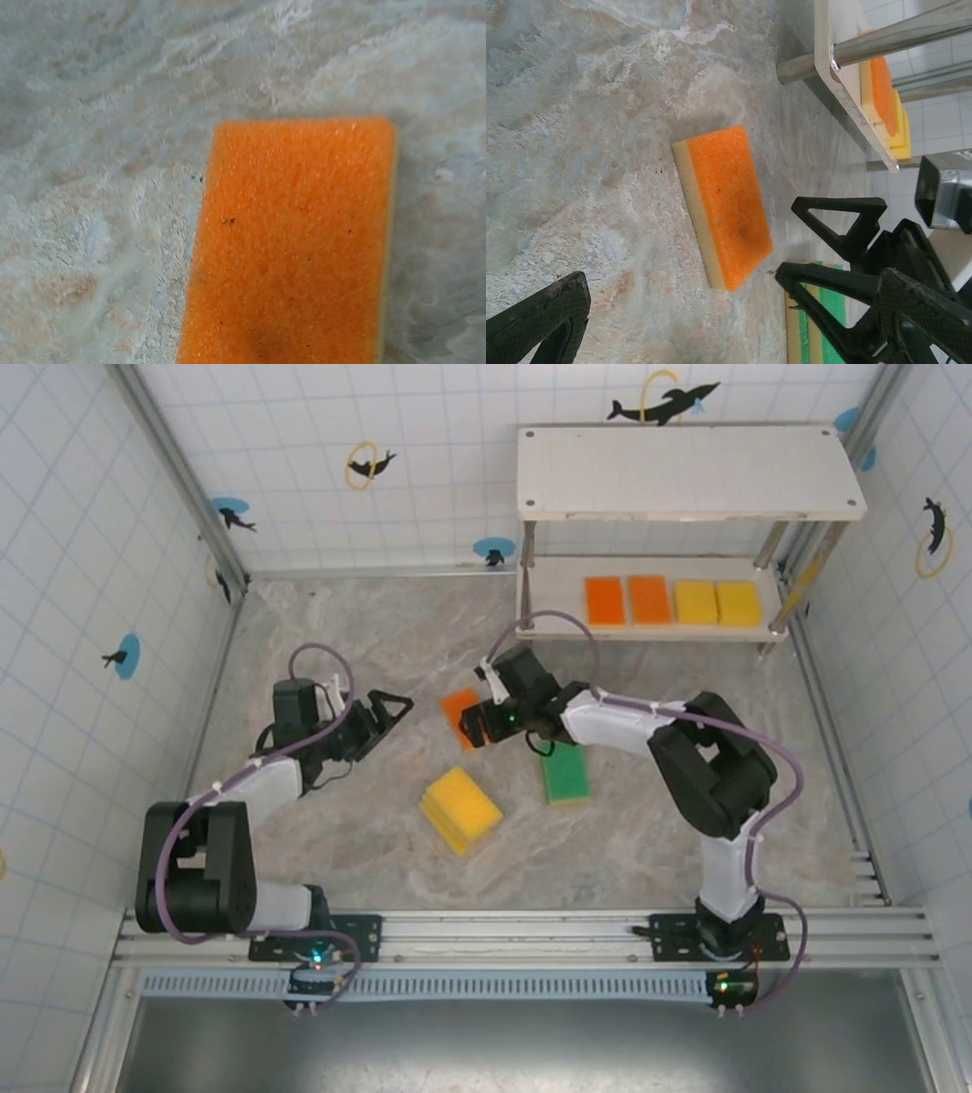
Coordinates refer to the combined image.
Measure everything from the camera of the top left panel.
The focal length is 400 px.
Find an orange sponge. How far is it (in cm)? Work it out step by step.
Location: (289, 292)
Edges: (190, 273), (380, 301)
Size in pixels = √((380 − 190)² + (301 − 273)²) = 192 px
True size ≈ 6.5 cm
Depth = focal length × true size ÷ size in pixels = 400 × 6.5 ÷ 192 = 13.5 cm
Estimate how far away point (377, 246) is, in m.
0.125
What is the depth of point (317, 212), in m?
0.133
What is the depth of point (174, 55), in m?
0.194
